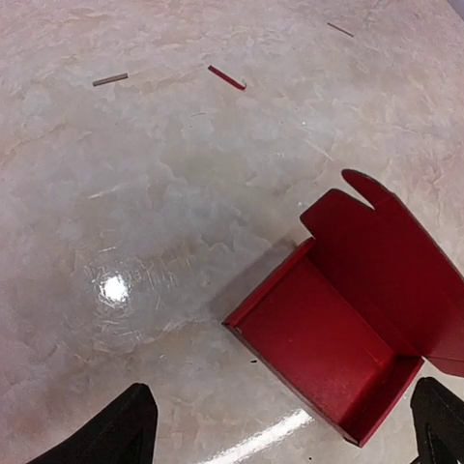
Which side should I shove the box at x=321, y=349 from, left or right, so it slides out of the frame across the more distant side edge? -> Right
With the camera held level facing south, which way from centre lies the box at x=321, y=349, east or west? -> West
